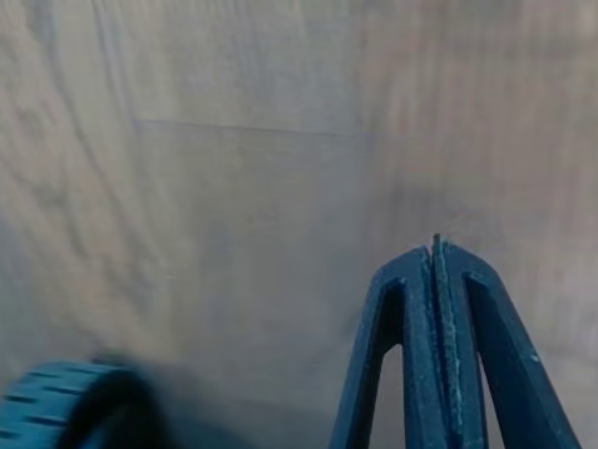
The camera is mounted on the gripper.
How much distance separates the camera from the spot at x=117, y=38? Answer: 436 mm
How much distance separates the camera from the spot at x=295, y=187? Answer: 443 mm
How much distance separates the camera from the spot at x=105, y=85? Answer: 453 mm
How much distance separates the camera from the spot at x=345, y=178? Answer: 429 mm
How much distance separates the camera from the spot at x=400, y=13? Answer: 378 mm
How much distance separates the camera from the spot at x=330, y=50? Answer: 399 mm
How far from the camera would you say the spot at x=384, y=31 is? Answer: 385 mm
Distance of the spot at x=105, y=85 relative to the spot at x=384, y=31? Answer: 159 mm
